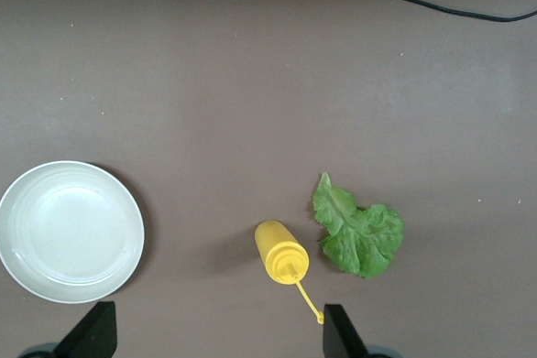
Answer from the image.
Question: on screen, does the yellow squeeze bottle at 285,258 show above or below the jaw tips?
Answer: above

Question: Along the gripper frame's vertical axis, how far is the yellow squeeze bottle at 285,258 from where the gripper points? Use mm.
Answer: down by 44 mm

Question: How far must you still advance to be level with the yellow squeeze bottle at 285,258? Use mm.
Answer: roughly 205 mm

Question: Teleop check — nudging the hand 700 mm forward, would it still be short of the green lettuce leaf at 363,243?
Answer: nope

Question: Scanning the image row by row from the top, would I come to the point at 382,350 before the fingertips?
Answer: nope

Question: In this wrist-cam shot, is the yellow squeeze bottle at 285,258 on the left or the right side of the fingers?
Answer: right

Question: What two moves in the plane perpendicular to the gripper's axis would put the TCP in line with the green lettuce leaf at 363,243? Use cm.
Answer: right by 18.5 cm, down by 6.9 cm

